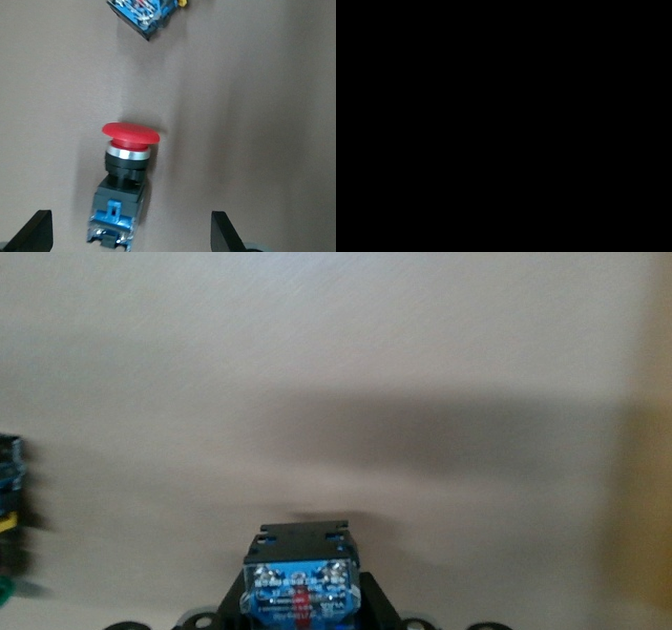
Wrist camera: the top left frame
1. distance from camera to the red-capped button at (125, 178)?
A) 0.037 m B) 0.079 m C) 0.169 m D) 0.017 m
C
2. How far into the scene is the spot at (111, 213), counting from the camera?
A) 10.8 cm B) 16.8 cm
B
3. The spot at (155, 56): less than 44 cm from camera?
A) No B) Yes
B
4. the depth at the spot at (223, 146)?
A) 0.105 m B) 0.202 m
B
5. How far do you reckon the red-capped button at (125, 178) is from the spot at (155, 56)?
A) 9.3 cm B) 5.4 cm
A
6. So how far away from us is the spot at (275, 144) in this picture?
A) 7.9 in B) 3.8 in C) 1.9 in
A
